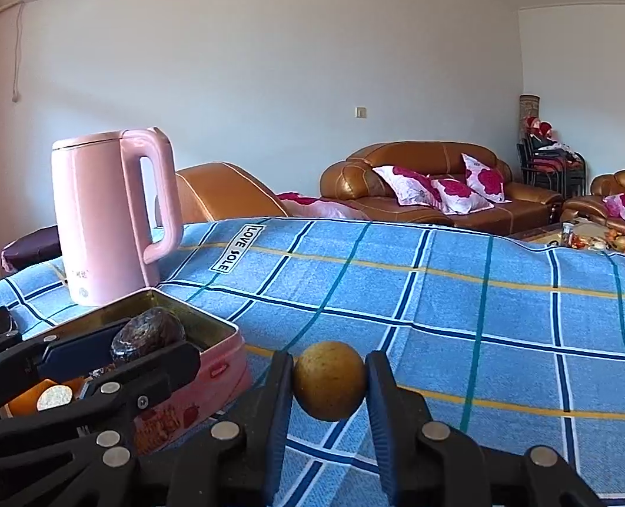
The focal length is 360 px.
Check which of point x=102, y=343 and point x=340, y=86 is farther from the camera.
Point x=340, y=86
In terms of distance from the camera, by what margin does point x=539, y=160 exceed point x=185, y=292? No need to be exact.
Approx. 2759mm
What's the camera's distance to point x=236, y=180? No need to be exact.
Approx. 1308mm
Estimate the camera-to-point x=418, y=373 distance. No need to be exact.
Approx. 260mm
